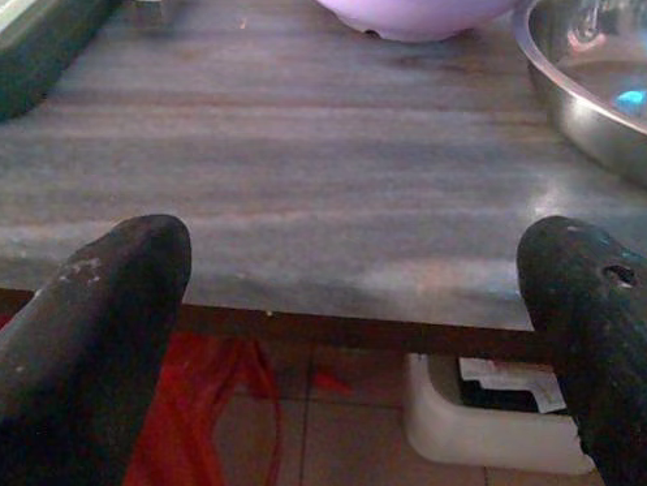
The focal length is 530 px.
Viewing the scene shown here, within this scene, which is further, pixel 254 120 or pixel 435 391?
pixel 435 391

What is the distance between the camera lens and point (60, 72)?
196 mm

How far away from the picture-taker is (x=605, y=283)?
0.078m

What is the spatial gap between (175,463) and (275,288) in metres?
0.388

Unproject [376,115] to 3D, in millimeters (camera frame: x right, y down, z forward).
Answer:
(20, -47, 194)

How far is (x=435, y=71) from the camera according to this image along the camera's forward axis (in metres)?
0.217

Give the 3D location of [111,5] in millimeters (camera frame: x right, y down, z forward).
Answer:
(-95, -106, 230)

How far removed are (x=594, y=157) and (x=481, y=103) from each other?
0.048 m

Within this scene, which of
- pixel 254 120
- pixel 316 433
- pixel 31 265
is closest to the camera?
pixel 31 265

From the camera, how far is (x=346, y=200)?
0.163 meters

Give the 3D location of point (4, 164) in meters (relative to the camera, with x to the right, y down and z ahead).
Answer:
(-0.101, -0.025, 0.164)

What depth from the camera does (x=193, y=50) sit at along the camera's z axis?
0.218m

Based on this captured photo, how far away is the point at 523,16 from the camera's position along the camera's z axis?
0.189 meters

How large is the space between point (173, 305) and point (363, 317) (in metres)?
0.064

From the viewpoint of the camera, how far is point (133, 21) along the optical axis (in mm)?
230

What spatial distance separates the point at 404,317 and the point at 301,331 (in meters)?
0.029

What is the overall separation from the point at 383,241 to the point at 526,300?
0.190 ft

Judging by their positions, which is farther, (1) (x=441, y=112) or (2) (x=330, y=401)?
(2) (x=330, y=401)

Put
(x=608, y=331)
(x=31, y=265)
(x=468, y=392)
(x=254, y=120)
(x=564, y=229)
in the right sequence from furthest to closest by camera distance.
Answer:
(x=468, y=392)
(x=254, y=120)
(x=31, y=265)
(x=564, y=229)
(x=608, y=331)

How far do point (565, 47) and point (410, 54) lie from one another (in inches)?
2.42

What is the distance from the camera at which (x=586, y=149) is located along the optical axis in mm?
176

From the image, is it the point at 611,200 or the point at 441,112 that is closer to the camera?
the point at 611,200

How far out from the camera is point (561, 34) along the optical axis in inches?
8.07
